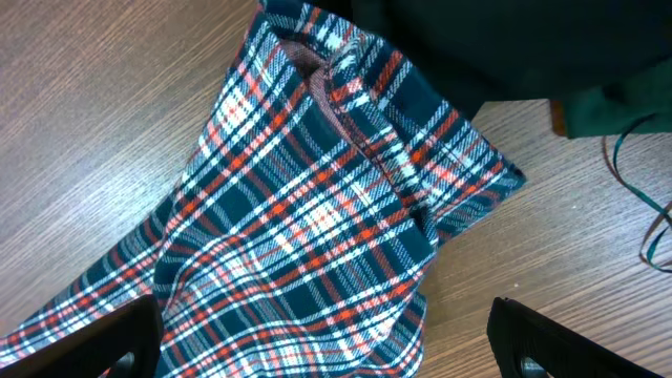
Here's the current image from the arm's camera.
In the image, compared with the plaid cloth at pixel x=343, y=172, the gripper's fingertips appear lower.
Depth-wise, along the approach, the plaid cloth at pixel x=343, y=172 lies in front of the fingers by 3 in.
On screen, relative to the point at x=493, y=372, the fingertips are higher.
